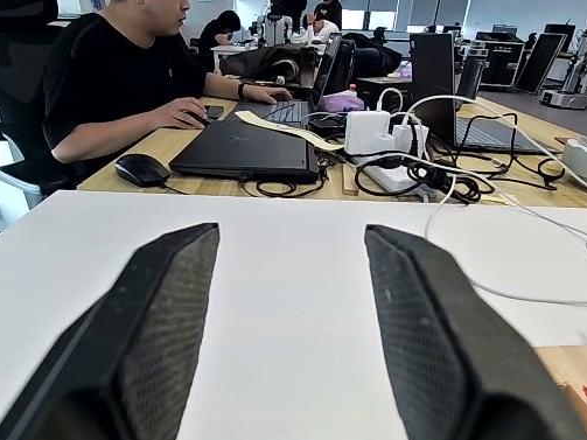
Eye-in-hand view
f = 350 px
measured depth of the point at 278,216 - 511 mm
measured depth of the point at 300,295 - 357 mm
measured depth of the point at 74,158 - 870 mm
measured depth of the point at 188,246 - 79 mm
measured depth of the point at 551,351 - 270 mm
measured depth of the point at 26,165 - 1103 mm
